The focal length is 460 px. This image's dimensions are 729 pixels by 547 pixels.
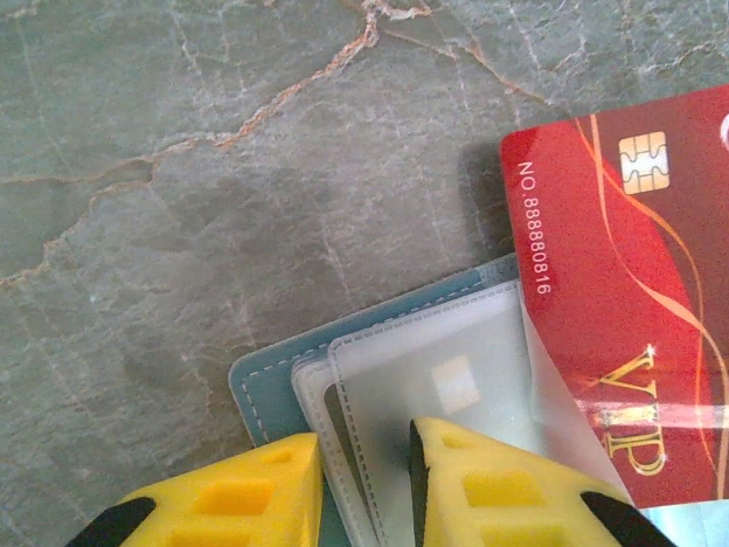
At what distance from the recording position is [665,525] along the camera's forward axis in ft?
0.363

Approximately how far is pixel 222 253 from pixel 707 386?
102 millimetres

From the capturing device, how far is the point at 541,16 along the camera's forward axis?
102mm

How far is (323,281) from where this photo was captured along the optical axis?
0.097m

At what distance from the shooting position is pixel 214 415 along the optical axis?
0.095 metres

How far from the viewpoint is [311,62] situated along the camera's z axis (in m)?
0.092

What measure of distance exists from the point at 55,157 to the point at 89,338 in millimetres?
35

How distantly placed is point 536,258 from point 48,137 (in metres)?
0.096

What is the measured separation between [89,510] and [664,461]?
11.9 cm

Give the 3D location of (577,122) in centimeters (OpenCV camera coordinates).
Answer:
(4.1, -2.9, 8.9)

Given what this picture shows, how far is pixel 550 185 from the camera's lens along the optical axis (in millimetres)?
90

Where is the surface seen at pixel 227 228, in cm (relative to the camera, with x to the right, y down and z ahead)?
(-2.7, -0.9, 9.2)

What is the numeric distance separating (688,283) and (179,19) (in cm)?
11.1

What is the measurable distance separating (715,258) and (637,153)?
26 mm

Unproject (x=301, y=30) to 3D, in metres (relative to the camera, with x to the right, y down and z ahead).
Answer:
(-0.012, -0.048, 0.091)

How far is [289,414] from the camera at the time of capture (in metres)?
0.095

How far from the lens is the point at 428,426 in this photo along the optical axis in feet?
0.284

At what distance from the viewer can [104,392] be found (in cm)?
9.0
